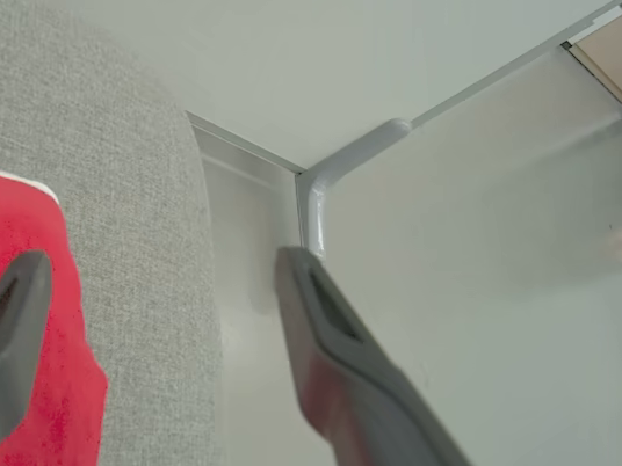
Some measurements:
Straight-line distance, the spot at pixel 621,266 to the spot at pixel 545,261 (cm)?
about 72.7 centimetres
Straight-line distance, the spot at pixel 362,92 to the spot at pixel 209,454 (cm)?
about 64.9 centimetres
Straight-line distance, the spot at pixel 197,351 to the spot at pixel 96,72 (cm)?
about 15.3 centimetres
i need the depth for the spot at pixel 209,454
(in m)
about 0.242 metres
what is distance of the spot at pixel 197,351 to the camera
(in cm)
about 26.0 centimetres
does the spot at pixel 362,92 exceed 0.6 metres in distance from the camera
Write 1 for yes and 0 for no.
1
